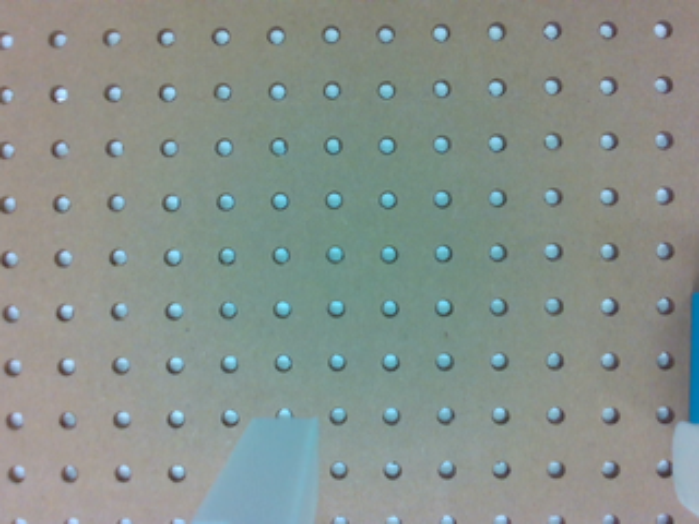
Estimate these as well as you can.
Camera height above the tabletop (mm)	309
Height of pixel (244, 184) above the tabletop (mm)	0
